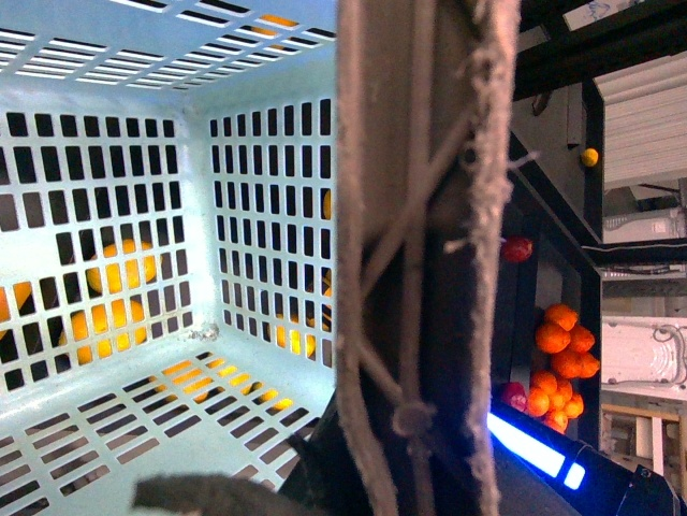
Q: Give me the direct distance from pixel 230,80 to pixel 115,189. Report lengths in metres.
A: Looks like 0.110 m.
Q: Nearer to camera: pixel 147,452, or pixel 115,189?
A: It's pixel 147,452.
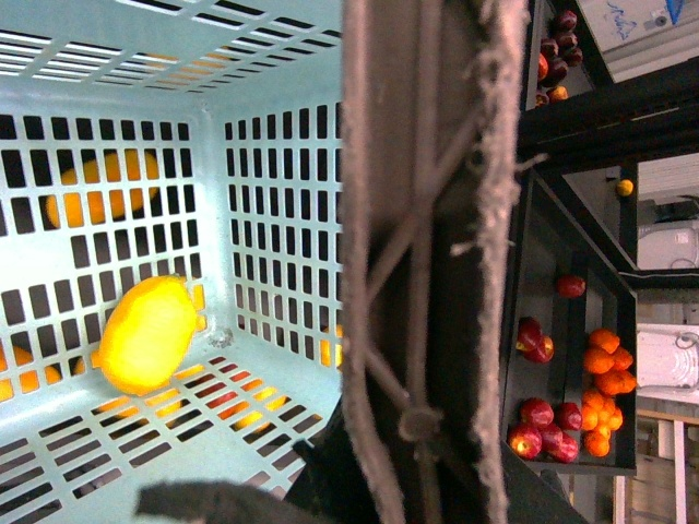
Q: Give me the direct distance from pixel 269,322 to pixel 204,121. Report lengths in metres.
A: Looks like 0.159 m.
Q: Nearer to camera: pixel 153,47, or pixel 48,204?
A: It's pixel 153,47.
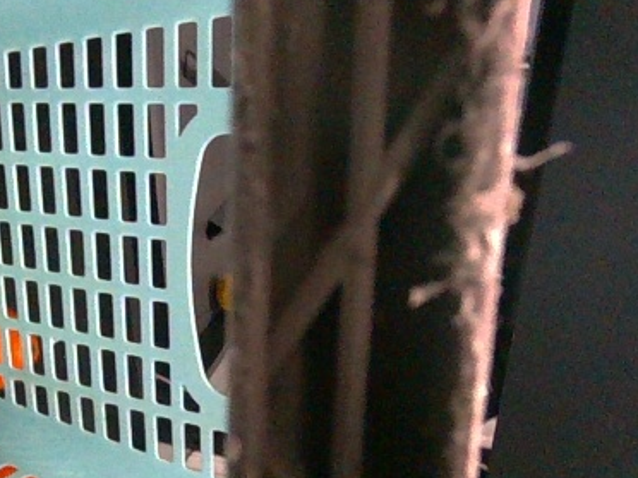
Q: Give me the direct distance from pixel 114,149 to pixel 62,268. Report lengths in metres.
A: Looks like 0.065 m.
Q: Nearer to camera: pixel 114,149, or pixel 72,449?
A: It's pixel 114,149.
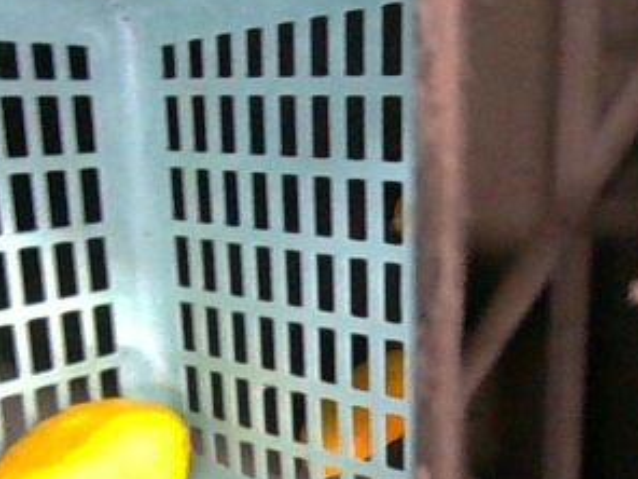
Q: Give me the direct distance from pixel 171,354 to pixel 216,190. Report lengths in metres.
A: Looks like 0.077 m.
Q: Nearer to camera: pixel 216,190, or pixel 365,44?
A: It's pixel 365,44.
